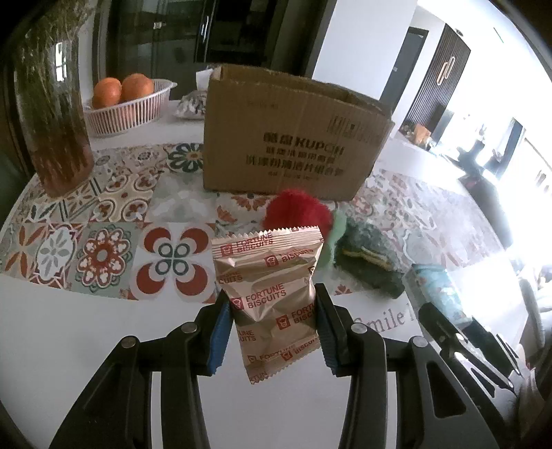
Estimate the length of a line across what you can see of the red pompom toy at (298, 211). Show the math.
Actual size ≈ 7.0 cm
Edge pixels: (266, 207), (332, 217)
Apparent size = √((332 - 266)² + (217 - 207)²) = 67 px
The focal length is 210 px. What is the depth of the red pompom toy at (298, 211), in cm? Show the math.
Distance = focal length · actual size / apparent size = 210 · 7.0 / 67 = 21.9 cm
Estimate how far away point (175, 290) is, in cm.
19.1
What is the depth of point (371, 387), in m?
0.044
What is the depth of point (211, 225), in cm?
24.9
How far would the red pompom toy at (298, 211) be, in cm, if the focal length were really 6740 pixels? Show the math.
Distance = focal length · actual size / apparent size = 6740 · 7.0 / 67 = 704.2 cm
